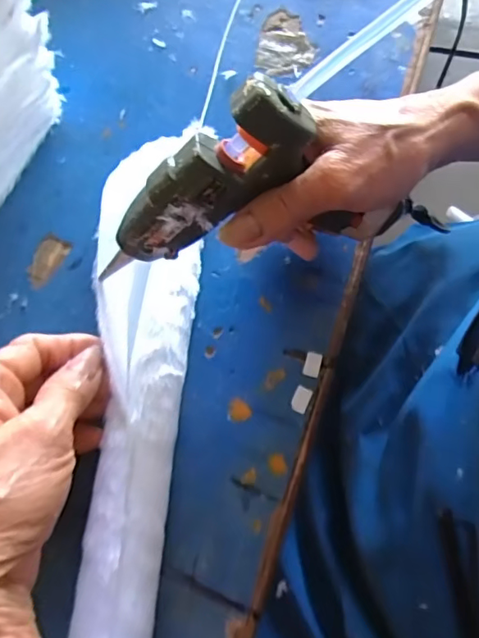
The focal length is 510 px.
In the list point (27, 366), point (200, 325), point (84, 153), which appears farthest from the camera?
point (84, 153)

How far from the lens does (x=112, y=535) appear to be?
0.251m

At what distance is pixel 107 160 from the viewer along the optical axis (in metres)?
0.327

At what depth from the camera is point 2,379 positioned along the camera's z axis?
238 mm

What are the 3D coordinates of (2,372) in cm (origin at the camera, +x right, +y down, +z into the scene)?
(-9.9, 2.0, 23.9)

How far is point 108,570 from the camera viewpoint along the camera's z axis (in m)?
0.247

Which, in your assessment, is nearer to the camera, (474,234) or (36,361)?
(36,361)

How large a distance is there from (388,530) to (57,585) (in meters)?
0.183

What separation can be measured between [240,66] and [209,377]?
21.0cm

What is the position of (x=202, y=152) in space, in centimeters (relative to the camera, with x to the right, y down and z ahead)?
(-1.6, -7.1, 21.1)

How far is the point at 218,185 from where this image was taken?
0.710ft

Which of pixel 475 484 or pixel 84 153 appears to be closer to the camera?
pixel 475 484

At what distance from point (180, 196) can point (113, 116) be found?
155 mm

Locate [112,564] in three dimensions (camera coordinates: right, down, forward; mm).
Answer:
(-51, 100, 248)

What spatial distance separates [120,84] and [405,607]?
370mm

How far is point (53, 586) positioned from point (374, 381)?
231 mm

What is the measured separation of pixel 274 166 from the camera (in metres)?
0.215

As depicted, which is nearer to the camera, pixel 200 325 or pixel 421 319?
pixel 200 325

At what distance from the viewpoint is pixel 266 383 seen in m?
0.280

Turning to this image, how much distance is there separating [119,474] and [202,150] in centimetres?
15.2

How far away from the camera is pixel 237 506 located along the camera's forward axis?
26.8 cm

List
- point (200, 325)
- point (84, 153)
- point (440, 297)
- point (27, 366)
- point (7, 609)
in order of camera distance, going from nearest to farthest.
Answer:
point (7, 609) → point (27, 366) → point (200, 325) → point (84, 153) → point (440, 297)

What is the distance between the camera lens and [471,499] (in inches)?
10.31
